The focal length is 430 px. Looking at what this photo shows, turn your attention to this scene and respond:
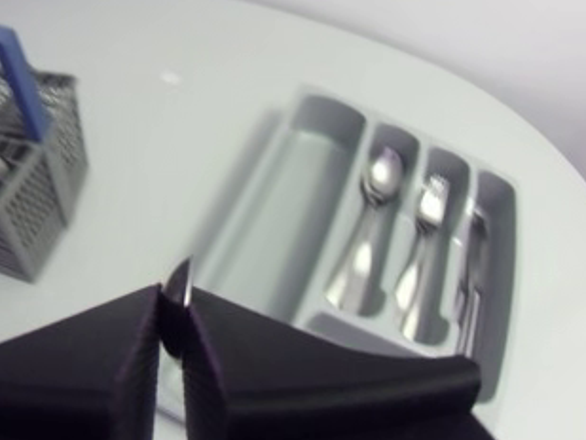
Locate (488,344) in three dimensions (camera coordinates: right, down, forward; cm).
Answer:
(19.2, 11.7, 37.1)

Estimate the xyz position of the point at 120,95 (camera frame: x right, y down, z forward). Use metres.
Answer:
(-0.206, -0.152, 0.479)

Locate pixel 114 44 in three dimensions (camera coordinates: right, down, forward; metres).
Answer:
(-0.244, -0.250, 0.536)

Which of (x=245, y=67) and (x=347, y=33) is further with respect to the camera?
(x=347, y=33)

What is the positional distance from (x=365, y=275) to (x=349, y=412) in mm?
373

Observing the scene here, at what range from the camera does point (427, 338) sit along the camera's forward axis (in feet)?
1.199

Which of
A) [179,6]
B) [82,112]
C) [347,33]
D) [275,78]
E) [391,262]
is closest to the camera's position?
[391,262]

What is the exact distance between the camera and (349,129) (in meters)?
0.479

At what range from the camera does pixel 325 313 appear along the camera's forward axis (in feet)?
1.090

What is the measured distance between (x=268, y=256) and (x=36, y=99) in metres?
0.242

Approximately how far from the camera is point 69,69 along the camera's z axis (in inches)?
19.21

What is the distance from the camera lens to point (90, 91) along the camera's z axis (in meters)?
0.471

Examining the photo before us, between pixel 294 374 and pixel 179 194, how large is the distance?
384 mm

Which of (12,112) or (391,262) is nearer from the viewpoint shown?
(12,112)

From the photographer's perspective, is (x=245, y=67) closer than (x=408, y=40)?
Yes

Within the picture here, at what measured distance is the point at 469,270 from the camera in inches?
17.19

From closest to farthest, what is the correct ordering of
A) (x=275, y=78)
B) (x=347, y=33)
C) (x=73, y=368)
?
(x=73, y=368), (x=275, y=78), (x=347, y=33)

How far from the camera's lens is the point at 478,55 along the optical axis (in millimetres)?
669

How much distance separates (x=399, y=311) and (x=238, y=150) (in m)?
0.241

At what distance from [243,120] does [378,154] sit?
0.532ft

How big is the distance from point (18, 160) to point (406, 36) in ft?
2.098

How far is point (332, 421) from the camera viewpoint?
4.2 cm

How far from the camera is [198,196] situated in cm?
42.1
